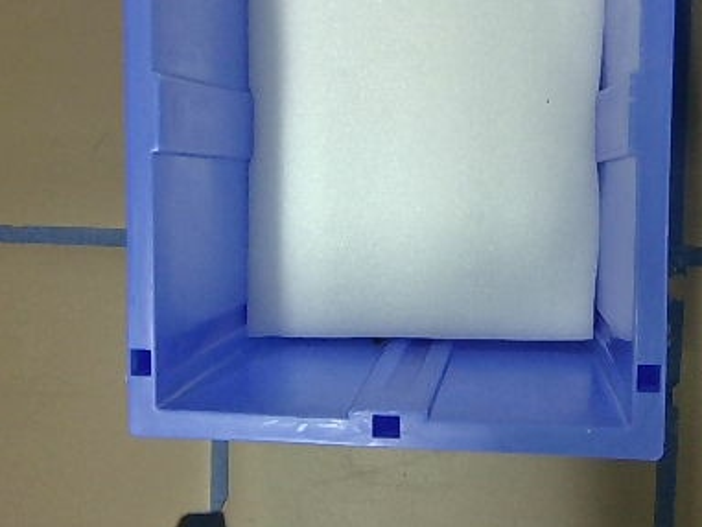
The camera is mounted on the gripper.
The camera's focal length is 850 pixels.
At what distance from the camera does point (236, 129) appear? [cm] About 40 cm.
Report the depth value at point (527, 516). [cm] About 45 cm.
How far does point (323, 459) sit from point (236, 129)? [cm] About 19 cm.
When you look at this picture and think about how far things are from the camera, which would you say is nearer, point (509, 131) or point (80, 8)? Point (509, 131).
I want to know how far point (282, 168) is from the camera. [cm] About 42 cm.
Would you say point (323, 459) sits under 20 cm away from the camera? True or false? False.
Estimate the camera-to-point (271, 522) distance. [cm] About 48 cm.
